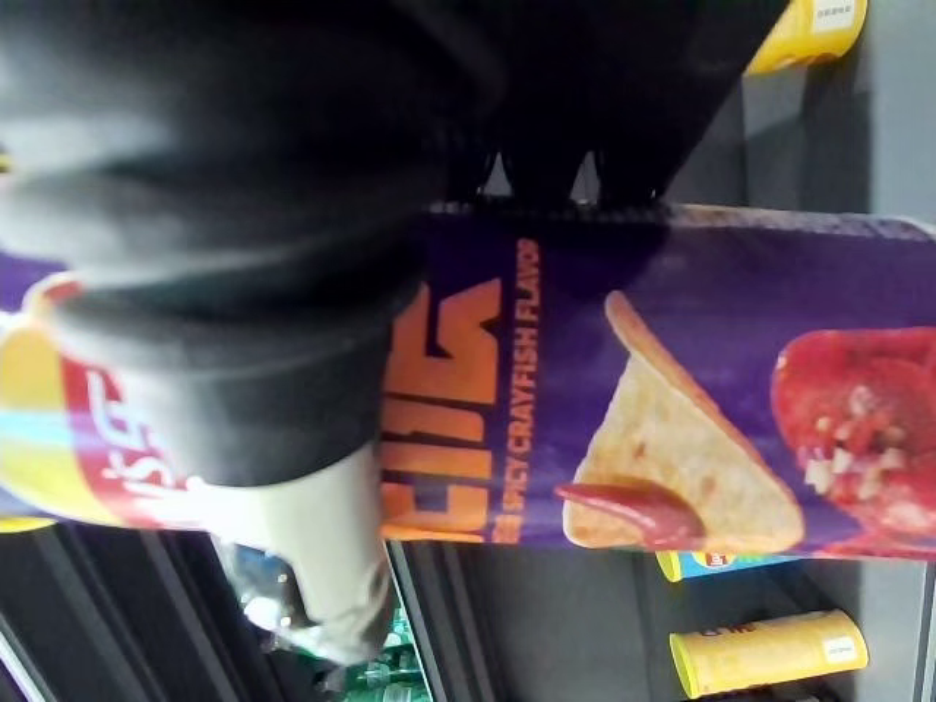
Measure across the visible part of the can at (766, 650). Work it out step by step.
True span ~ 20.4 cm
Endpoints: (675, 667), (859, 634)
Apparent span = sqrt((859 - 675)**2 + (667 - 634)**2) = 187 px
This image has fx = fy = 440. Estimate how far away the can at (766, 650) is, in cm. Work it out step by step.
Distance = focal length * true span / apparent span = 440 * 20.4 / 187 = 48.0 cm
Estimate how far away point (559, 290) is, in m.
0.07
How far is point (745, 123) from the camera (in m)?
0.46
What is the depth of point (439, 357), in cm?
7.5
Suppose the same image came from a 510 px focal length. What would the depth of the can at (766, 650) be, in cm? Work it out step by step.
Distance = focal length * true span / apparent span = 510 * 20.4 / 187 = 55.6 cm
